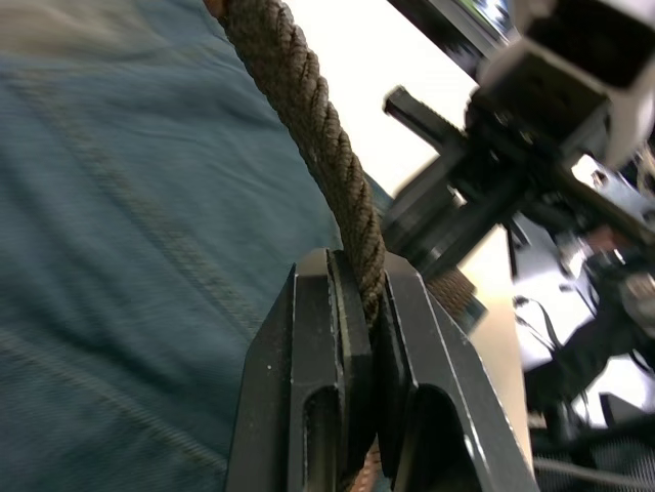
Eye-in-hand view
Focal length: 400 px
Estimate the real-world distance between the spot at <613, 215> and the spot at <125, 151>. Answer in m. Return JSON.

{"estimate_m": 0.21}

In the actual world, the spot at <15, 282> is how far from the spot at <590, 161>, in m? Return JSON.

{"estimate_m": 0.20}

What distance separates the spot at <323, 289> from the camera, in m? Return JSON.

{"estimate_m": 0.07}

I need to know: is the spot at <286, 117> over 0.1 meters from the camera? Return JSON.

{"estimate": false}

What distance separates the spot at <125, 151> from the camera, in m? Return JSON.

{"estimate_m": 0.20}

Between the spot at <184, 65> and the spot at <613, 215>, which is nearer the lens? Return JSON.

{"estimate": "spot at <613, 215>"}

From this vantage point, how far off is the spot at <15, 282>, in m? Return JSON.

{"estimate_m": 0.14}

